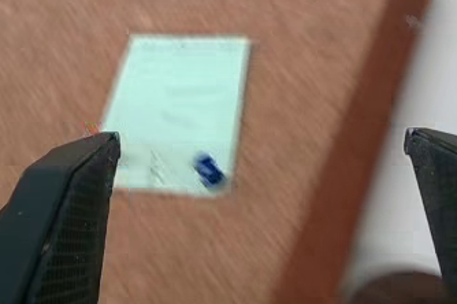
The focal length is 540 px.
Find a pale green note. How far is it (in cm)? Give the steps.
Location: (175, 106)
Endpoints: (108, 103), (240, 120)
Span in the image = √((240 - 108)² + (120 - 103)²) = 133 px
True span ≈ 5.1 cm
Distance = focal length × true span / span in the image = 540 × 5.1 / 133 = 20.7 cm
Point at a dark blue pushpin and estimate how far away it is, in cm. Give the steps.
Location: (211, 175)
Endpoints: (201, 155), (217, 187)
Span in the image = √((217 - 201)² + (187 - 155)²) = 36 px
True span ≈ 1.3 cm
Distance = focal length × true span / span in the image = 540 × 1.3 / 36 = 19.5 cm
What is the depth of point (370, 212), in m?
0.18
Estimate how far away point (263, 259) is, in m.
0.16
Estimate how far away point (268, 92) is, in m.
0.21
